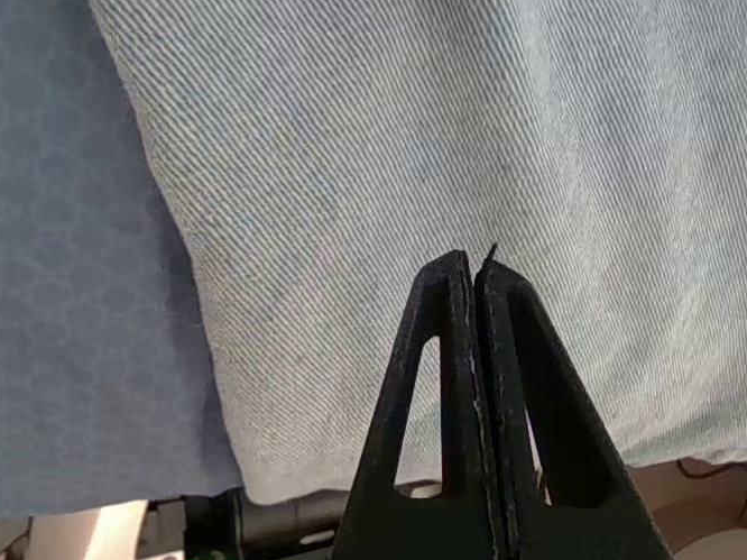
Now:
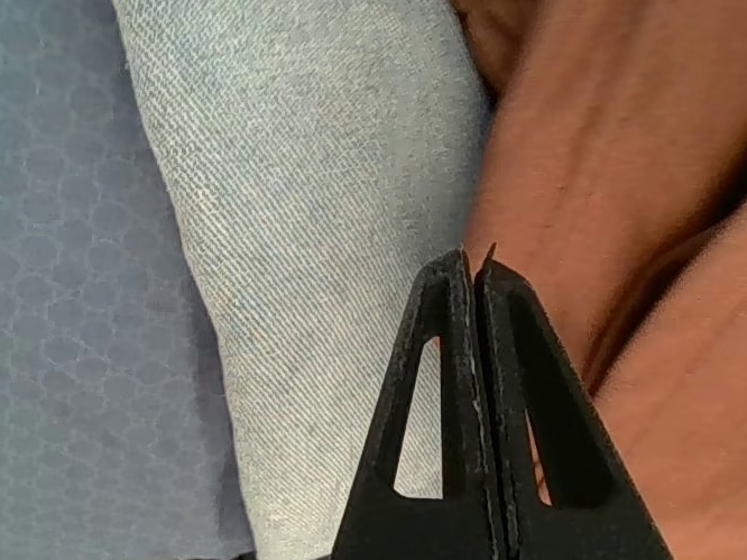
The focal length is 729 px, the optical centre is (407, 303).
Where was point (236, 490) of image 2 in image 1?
[219, 425]
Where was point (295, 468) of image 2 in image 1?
[282, 402]
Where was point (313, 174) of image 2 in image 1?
[295, 72]
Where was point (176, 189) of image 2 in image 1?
[136, 87]
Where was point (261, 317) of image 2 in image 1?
[240, 237]
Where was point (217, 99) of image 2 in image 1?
out of view
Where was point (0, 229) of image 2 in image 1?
out of view
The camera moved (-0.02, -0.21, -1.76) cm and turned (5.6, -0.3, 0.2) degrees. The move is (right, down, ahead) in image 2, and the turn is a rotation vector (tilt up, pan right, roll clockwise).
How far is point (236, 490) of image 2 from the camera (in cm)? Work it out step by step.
In image 1: (219, 425)
Lens distortion: small
With the camera's turn undone = (219, 425) rotated by (-5.6, 0.3, -0.2) degrees = (220, 500)
Shift in x = 220 − 236 = -16 px
Pixels from centre = 220 − 407 = -187 px
Depth = (focal length × move right − pixels from centre × move ahead) ÷ shift = (729 × (-0.02) − (-187) × (-1.76)) ÷ (-16) = (-14.58 − 329.12) ÷ (-16) = -343.7 ÷ (-16) = 21.5 cm
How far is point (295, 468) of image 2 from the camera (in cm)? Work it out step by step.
In image 1: (282, 402)
Lens distortion: small
With the camera's turn undone = (282, 402) rotated by (-5.6, 0.3, -0.2) degrees = (284, 476)
Shift in x = 284 − 295 = -11 px
Pixels from centre = 284 − 407 = -123 px
Depth = (focal length × move right − pixels from centre × move ahead) ÷ shift = (729 × (-0.02) − (-123) × (-1.76)) ÷ (-11) = (-14.58 − 216.48) ÷ (-11) = -231.06 ÷ (-11) = 21.0 cm
